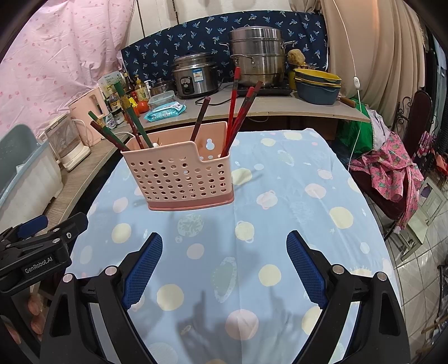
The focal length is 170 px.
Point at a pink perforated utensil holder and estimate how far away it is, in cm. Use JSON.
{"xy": [181, 175], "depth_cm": 28.7}
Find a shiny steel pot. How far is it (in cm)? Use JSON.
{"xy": [195, 75], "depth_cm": 76.8}
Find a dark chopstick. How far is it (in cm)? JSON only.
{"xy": [206, 102], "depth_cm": 19.9}
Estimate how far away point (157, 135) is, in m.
0.30
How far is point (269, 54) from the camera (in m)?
0.60
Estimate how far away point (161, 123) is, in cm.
67.0
